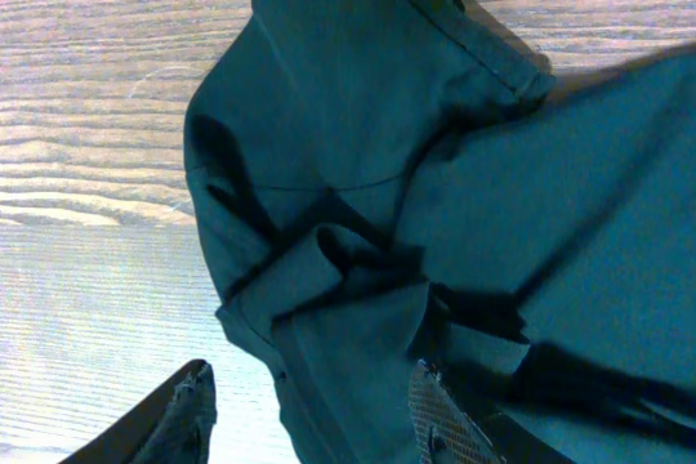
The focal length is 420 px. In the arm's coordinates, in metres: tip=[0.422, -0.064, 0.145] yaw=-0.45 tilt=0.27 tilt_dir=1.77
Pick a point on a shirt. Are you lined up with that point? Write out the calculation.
Shirt: at (414, 193)
Going straight down, the gripper lands at: (353, 235)
Error right in the picture ≈ 0.031 m
Error up in the picture ≈ 0.023 m
Picture right, in the arm's axes = (cos(yaw), sin(yaw)) = (cos(-0.45), sin(-0.45)) = (0.900, -0.435)
Picture up, in the arm's axes = (-sin(yaw), cos(yaw)) = (0.435, 0.900)
Move = error right × picture right + error up × picture up = 0.031 × (0.900, -0.435) + 0.023 × (0.435, 0.900) = (0.038, 0.007) m
Target = tip + move = (0.422, -0.064) + (0.038, 0.007) = (0.460, -0.057) m
Length of the move = √(0.038² + 0.007²) = 0.039 m
Lined up (within 0.02 m)? 0.039 ≥ 0.02, so no
